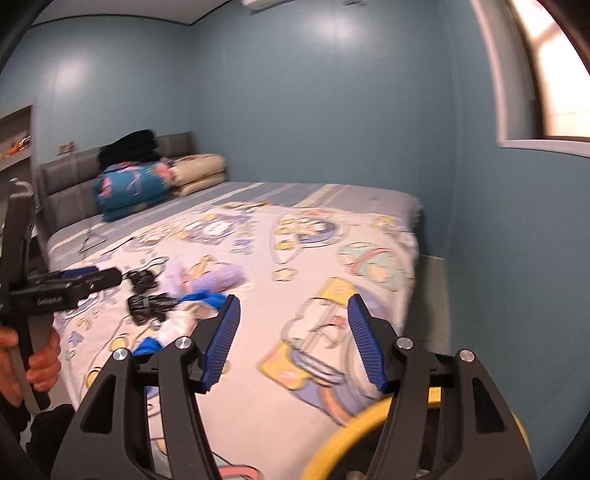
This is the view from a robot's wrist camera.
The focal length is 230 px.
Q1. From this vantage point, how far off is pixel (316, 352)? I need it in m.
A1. 0.29 m.

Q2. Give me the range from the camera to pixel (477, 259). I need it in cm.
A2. 70 cm.

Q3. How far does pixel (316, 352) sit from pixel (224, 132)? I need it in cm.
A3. 224 cm.

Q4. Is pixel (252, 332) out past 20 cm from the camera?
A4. Yes.

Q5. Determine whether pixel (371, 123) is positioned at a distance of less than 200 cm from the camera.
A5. Yes.

